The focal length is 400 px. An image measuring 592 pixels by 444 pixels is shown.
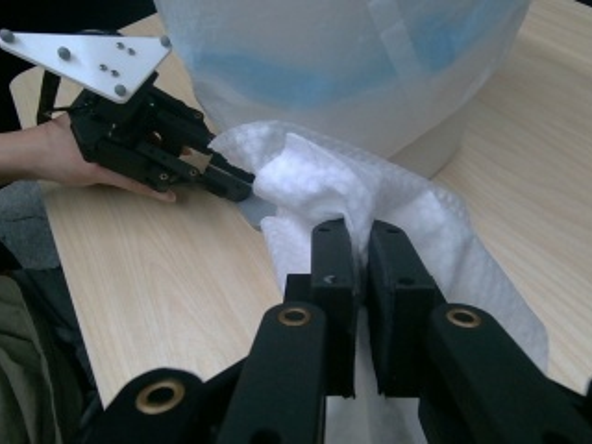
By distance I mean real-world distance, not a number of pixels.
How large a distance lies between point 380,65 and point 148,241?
0.250 meters

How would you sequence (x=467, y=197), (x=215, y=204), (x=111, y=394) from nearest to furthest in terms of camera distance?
(x=111, y=394) → (x=467, y=197) → (x=215, y=204)

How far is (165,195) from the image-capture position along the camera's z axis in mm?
336

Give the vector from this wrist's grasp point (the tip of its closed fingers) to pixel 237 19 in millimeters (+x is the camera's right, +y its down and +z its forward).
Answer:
(-40, -97, 68)

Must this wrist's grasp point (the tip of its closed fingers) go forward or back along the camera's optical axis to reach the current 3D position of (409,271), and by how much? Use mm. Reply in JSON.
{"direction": "back", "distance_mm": 33}

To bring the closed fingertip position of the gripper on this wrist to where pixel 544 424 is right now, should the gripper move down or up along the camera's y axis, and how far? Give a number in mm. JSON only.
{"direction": "down", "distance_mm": 17}

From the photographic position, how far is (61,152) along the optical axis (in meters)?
0.318

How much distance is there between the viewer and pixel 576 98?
358 millimetres

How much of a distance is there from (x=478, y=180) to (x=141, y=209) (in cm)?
29.5

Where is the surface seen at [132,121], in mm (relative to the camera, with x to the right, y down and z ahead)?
(-120, -74, 301)

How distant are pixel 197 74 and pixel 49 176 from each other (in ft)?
0.598

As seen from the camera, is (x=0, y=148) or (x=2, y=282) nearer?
(x=0, y=148)

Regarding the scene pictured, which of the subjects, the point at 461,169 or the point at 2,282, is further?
the point at 2,282

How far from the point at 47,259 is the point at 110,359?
1.103 metres

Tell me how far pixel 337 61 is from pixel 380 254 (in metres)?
0.124

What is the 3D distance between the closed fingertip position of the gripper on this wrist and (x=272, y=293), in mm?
197

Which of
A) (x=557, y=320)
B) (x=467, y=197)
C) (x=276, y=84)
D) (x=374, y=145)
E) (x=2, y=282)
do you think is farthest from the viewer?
(x=2, y=282)

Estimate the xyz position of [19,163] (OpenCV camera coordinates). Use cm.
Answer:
(-21.7, -4.6, 32.4)

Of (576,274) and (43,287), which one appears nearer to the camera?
(576,274)

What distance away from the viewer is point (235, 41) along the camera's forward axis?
190 mm

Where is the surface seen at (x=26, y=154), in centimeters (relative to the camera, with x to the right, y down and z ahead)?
(-20.9, -5.3, 32.1)

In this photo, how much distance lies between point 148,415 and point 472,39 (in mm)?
208

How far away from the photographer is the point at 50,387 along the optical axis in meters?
0.367

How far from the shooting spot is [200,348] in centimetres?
28.7

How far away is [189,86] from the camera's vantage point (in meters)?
0.468

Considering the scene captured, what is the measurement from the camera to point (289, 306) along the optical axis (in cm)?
7.2

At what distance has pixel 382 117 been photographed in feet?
0.693
